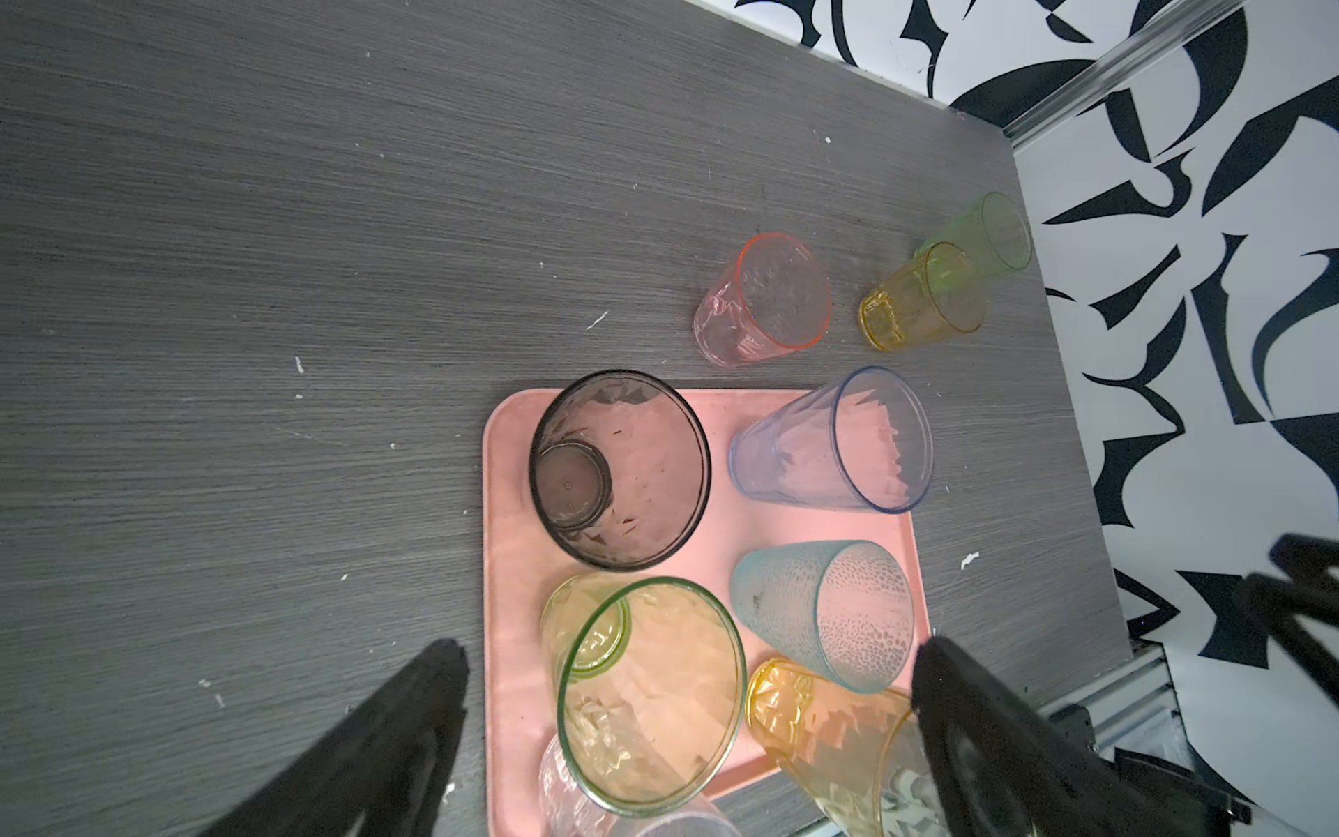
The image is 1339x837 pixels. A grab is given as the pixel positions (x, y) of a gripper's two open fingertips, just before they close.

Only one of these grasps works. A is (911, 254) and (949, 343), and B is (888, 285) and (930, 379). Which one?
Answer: A

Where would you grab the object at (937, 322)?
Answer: [[907, 255], [946, 345]]

